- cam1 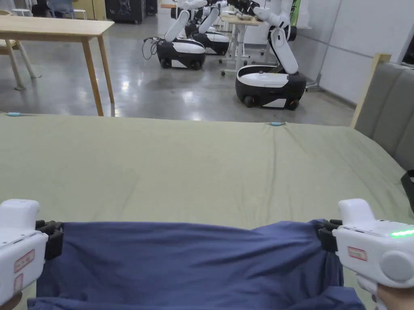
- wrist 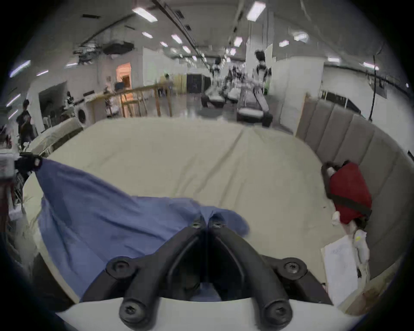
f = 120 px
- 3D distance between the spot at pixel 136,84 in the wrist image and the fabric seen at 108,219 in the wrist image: 7.6 m
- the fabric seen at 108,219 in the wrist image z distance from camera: 0.2 m
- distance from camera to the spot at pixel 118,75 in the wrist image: 4.6 m
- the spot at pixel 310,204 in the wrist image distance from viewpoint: 0.3 m
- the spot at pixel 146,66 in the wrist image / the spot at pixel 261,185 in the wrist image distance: 7.8 m
